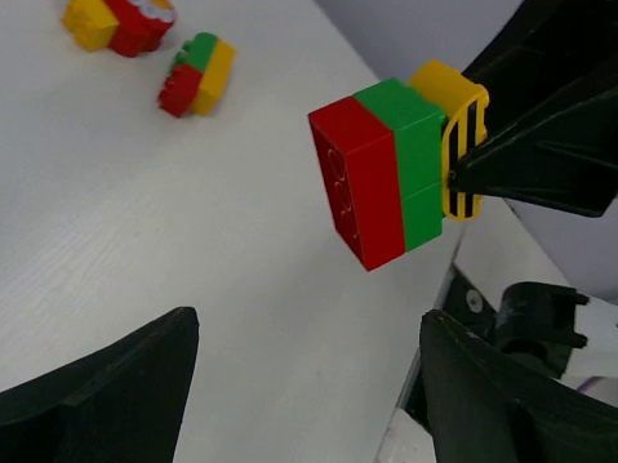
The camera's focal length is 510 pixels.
The green brick at <413, 119>: move left or right to align with the gripper? Answer: left
Would the red lego at <352, 143> need to move right to be level horizontally with the gripper, the gripper staying put? Reply YES or NO. Answer: NO
Quick check: if the gripper pushes 100mm straight ahead, do the fingertips go beyond the green brick at <413, 119>? Reply YES or NO. Answer: YES
